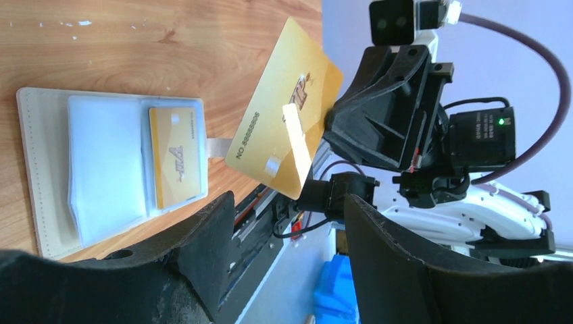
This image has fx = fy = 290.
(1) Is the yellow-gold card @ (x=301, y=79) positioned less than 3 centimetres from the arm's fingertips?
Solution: no
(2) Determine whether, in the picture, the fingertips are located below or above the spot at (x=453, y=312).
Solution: above
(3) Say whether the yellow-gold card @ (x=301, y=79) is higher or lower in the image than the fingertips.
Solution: higher
